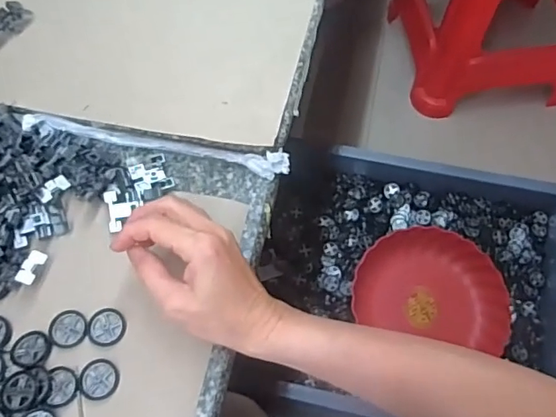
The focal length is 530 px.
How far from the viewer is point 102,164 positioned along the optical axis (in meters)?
0.442

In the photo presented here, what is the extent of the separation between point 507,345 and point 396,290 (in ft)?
0.594

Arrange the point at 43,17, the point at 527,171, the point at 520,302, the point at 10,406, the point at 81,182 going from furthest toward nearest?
the point at 527,171 > the point at 520,302 > the point at 43,17 > the point at 81,182 > the point at 10,406

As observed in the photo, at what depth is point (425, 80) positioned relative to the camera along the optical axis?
1255 mm

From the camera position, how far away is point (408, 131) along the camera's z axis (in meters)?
1.302

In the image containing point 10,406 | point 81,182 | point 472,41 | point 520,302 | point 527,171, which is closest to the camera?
point 10,406

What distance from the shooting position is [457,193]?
0.892 metres

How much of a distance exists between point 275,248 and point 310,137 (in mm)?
465

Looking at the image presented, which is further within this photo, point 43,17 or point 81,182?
point 43,17

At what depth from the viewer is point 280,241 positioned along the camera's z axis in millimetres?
854

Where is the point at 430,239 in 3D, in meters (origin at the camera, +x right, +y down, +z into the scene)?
(0.256, 0.053, 0.884)

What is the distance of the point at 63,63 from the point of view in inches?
19.29

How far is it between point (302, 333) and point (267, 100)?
0.203 meters

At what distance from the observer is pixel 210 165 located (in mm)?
457

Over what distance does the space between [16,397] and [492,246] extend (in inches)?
28.96

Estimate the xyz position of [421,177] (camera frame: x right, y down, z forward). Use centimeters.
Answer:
(24.6, -5.3, 90.0)

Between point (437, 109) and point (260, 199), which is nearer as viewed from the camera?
point (260, 199)

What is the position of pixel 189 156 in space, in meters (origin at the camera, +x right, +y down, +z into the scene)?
(-0.077, -0.046, 0.462)

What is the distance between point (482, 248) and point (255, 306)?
24.31 inches

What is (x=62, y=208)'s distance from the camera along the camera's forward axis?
0.435m

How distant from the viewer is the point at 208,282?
1.139 ft

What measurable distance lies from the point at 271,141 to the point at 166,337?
0.569 feet
